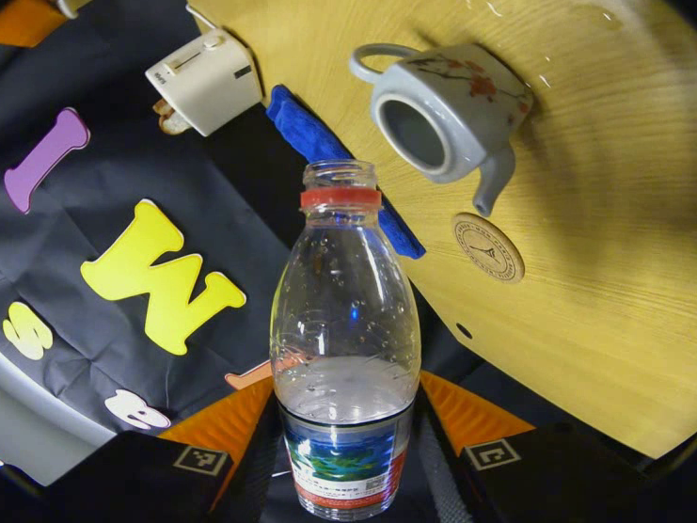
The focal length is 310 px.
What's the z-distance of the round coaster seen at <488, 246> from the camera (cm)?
Approx. 27.8 centimeters

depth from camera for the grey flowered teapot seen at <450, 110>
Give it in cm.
Approx. 9.6 centimeters

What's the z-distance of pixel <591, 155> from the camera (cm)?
Approx. 10.9 centimeters

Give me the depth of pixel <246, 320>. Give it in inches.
Approx. 25.4 inches

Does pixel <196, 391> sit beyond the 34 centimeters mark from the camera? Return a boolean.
True

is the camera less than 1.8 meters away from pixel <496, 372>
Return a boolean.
True

